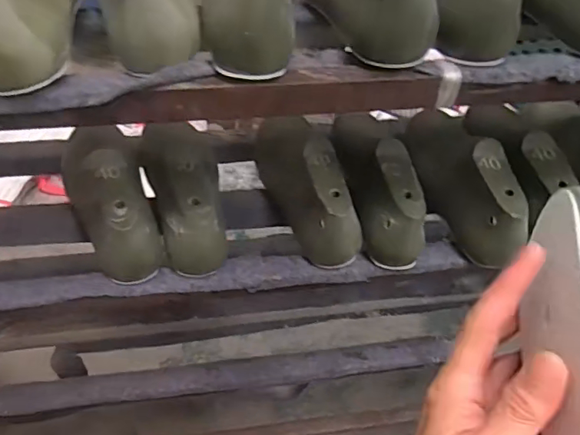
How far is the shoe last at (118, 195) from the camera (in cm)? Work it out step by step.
Edges: (88, 127), (132, 283)
Physical span: about 17.3 cm
Span in the image = sqrt((132 - 88)^2 + (283 - 127)^2) = 162 px
Focal length: about 510 px
Distance from the camera = focal length * physical span / span in the image = 510 * 17.3 / 162 = 54.5 cm
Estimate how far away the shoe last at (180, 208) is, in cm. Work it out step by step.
Edges: (168, 123), (208, 274)
Physical span: about 17.4 cm
Span in the image = sqrt((208 - 168)^2 + (274 - 123)^2) = 156 px
Distance from the camera = focal length * physical span / span in the image = 510 * 17.4 / 156 = 56.9 cm
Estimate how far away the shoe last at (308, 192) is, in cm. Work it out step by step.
Edges: (278, 117), (337, 267)
Physical span: about 18.2 cm
Span in the image = sqrt((337 - 278)^2 + (267 - 117)^2) = 161 px
Distance from the camera = focal length * physical span / span in the image = 510 * 18.2 / 161 = 57.7 cm
